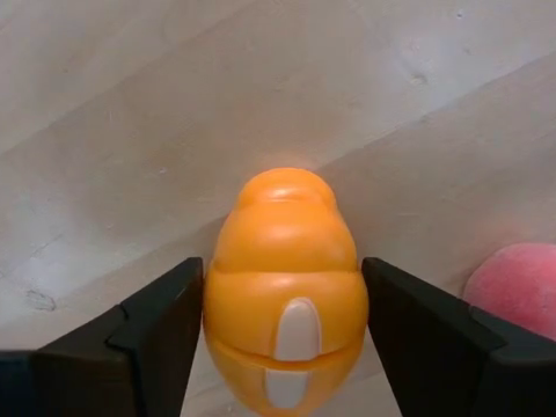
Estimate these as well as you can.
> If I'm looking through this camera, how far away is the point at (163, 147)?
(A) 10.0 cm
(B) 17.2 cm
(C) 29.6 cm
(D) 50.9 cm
A
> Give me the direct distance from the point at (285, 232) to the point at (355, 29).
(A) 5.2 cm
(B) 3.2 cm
A
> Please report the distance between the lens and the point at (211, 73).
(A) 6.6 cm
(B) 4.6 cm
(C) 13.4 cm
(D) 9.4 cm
D
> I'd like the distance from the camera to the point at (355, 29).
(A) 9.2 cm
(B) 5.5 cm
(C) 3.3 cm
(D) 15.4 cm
A
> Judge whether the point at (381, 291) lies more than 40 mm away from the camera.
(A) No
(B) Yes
B
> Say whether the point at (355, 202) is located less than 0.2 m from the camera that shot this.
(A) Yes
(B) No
A
